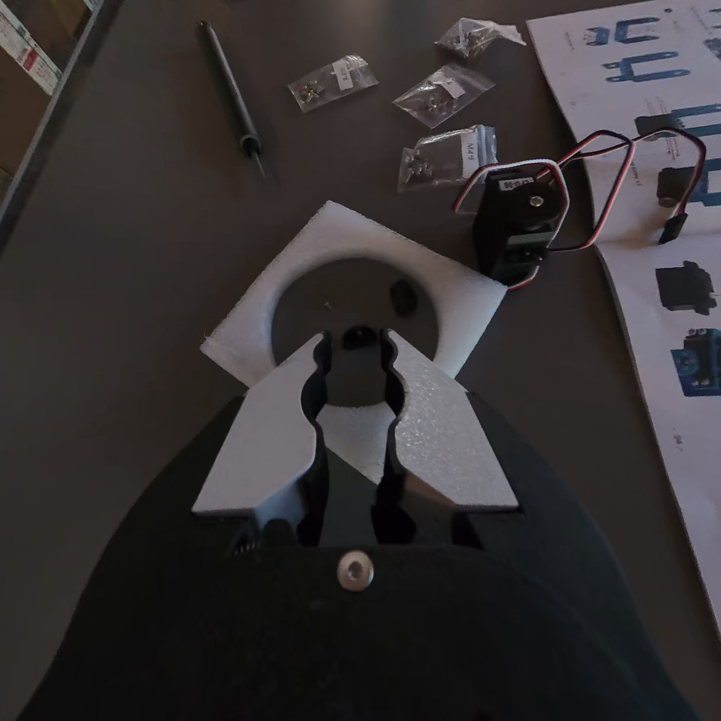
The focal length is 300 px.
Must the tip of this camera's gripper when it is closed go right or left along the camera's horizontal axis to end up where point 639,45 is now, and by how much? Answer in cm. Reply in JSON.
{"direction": "right", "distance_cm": 19.4}

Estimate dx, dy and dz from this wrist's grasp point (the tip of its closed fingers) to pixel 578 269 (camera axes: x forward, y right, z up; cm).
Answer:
(1.2, 12.0, 3.7)

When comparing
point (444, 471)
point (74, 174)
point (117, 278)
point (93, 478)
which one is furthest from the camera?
point (74, 174)

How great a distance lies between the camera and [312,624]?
0.044 metres

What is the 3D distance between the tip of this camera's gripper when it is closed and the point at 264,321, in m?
0.053

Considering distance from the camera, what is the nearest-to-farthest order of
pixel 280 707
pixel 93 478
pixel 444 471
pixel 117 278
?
pixel 280 707 → pixel 444 471 → pixel 93 478 → pixel 117 278

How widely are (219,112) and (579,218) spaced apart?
0.889ft

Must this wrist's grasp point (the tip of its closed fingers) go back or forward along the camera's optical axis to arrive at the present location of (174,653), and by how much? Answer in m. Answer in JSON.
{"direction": "back", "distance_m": 0.111}

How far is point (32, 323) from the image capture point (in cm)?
19.6

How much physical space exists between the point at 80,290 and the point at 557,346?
11.45 inches

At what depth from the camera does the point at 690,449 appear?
13.2cm

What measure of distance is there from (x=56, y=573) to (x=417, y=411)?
0.195 m

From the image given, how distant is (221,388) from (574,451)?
0.179 meters

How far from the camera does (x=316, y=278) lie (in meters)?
0.182

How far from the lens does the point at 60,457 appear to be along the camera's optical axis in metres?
0.165

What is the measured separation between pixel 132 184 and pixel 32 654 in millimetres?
279

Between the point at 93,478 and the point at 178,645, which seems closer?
the point at 178,645

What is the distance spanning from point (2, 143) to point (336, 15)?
286.8 cm

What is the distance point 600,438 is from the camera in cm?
13.8

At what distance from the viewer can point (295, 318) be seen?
0.576 ft

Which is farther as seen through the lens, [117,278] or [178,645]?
[117,278]

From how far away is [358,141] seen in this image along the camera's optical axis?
0.696 ft

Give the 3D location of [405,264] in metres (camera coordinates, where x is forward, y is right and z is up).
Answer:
(0.167, 0.025, 0.053)

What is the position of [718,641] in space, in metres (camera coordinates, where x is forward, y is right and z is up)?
(0.113, 0.133, -0.105)

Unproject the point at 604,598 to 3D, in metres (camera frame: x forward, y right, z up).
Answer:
(0.050, 0.040, -0.039)

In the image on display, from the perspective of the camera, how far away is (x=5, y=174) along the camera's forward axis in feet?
6.094

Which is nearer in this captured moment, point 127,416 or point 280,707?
point 280,707
